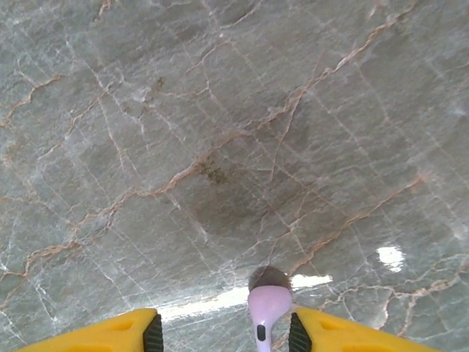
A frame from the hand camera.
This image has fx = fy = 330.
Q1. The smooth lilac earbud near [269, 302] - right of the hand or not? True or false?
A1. true

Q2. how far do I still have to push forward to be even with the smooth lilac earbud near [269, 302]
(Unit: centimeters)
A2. 2.2cm

